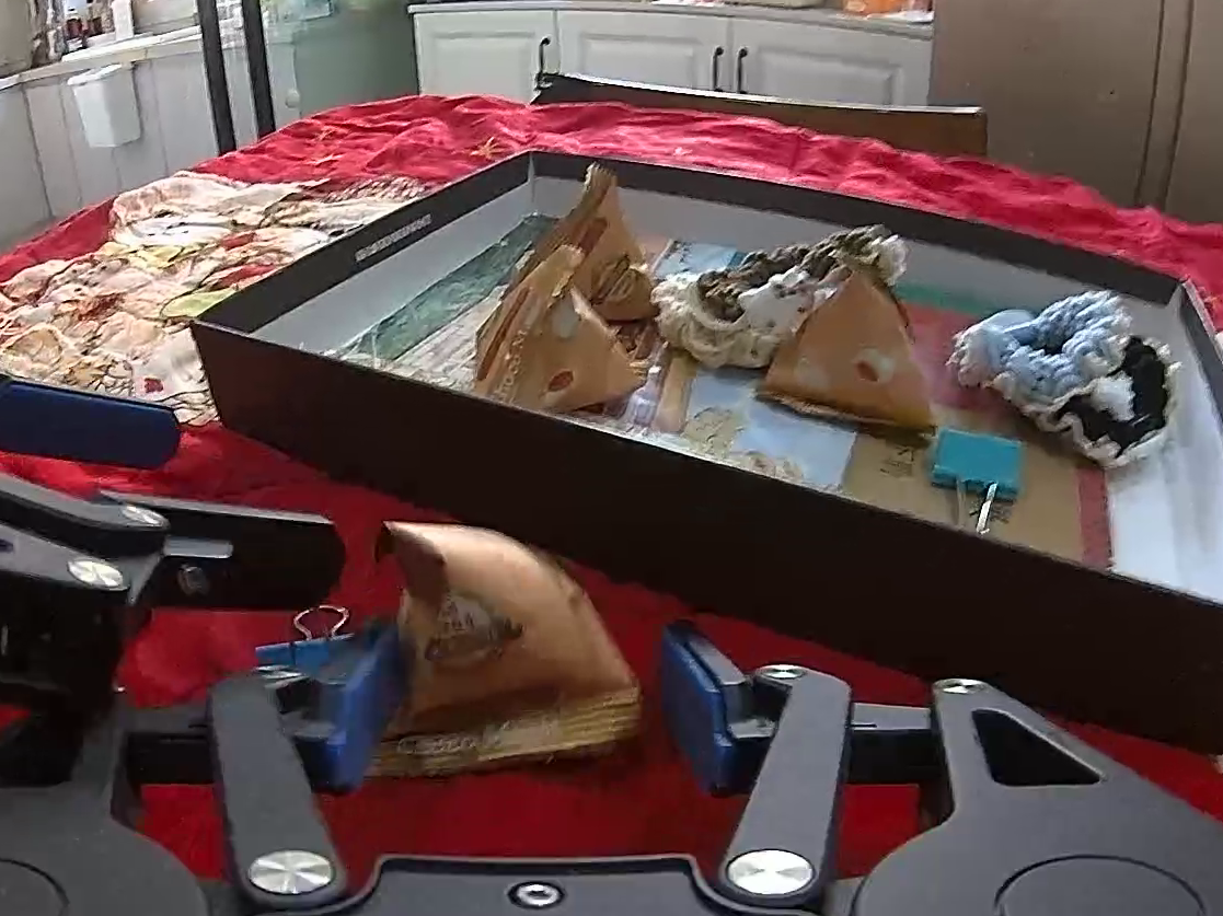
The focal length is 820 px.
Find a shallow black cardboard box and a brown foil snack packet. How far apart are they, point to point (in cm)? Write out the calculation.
Shallow black cardboard box: at (931, 600), depth ≈ 15.2 cm
Brown foil snack packet: at (517, 669), depth ≈ 13.4 cm
Gap across the image ≈ 8.5 cm
Depth gap = 15.2 − 13.4 = 1.8 cm
Total distance = √(gap across the image² + depth gap²) = √(8.5² + 1.8²) = 8.7 cm
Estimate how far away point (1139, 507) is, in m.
0.194
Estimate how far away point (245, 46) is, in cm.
171.9
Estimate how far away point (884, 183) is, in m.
0.463
